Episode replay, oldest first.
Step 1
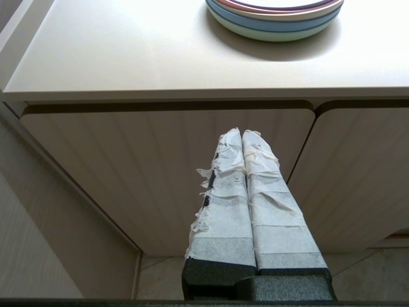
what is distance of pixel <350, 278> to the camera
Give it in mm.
1047 mm

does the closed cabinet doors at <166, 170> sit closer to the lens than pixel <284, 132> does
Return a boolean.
False

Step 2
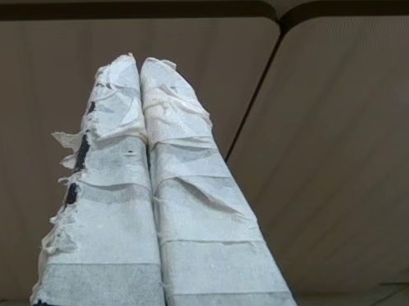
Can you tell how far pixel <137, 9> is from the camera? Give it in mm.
369 mm

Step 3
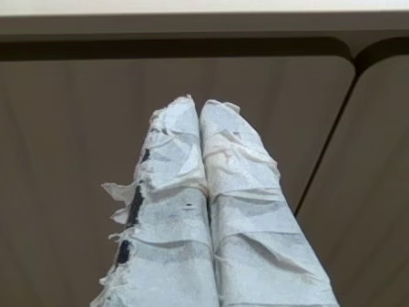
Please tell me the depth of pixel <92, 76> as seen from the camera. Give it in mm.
384 mm

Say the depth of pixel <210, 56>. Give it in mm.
378 mm

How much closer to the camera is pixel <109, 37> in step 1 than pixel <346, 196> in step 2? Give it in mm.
300 mm

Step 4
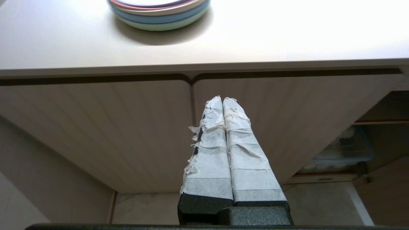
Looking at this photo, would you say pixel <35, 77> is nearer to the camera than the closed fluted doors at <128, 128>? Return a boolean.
True

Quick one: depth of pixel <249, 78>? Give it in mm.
382 mm

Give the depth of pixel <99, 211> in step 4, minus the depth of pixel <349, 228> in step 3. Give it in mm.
354 mm

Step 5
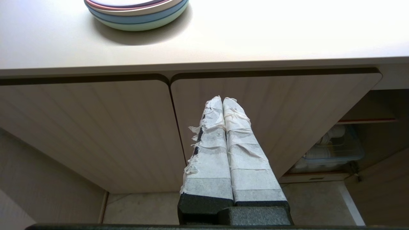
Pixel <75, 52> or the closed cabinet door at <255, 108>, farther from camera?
The closed cabinet door at <255, 108>

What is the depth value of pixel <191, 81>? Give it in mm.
387 mm

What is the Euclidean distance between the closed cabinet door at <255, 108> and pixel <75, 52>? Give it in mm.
367 mm

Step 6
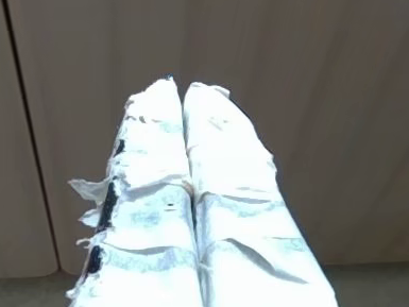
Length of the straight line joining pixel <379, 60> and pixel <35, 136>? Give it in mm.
238 mm

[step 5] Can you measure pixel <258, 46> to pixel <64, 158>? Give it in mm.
678 mm

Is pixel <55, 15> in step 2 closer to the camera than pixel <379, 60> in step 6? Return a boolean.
True

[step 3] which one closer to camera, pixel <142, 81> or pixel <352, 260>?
Pixel <142, 81>

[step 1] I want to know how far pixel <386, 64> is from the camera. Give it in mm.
360 mm

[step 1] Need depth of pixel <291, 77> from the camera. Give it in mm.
353 mm

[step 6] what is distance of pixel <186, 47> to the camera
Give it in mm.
424 mm

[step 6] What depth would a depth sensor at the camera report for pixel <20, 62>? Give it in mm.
417 mm

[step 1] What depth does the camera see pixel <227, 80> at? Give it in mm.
354 mm

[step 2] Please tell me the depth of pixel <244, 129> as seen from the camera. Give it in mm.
529 mm

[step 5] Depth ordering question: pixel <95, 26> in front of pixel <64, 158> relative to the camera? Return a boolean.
True

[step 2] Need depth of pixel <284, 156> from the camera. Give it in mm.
594 mm

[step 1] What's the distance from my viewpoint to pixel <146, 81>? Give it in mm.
360 mm

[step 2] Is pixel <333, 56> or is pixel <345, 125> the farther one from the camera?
Pixel <345, 125>

